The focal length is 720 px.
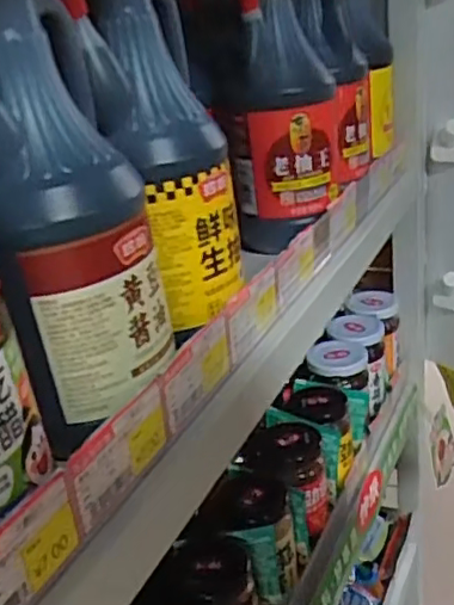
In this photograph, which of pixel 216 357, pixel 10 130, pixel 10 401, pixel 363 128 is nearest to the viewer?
pixel 10 401

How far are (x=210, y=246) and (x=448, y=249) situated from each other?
0.504 m

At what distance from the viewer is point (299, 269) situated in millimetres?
480

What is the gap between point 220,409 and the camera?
15.14 inches

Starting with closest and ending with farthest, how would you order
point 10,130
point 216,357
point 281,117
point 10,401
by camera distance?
point 10,401
point 10,130
point 216,357
point 281,117

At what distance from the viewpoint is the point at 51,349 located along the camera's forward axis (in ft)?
1.014

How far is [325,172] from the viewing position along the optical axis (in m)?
0.539

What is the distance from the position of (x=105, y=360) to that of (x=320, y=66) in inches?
13.53

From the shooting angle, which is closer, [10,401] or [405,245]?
[10,401]

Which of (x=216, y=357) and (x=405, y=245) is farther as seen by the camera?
(x=405, y=245)

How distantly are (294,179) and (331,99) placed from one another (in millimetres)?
63

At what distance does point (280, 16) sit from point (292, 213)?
13.4cm

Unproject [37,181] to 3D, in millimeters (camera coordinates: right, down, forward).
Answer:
(-75, -48, 294)

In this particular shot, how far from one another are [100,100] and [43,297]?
11.0 cm

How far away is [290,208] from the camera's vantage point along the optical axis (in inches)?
21.31

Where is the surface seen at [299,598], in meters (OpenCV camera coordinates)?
(0.056, 0.230, 0.542)

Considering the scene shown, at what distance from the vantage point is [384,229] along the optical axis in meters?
0.638

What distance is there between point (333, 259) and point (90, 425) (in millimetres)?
257

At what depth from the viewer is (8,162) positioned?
0.293 metres

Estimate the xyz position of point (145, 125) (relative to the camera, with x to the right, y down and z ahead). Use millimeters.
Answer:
(-40, -87, 365)

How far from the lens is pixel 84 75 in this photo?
1.139ft

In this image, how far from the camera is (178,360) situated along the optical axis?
34.6cm

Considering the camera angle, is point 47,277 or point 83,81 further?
point 83,81
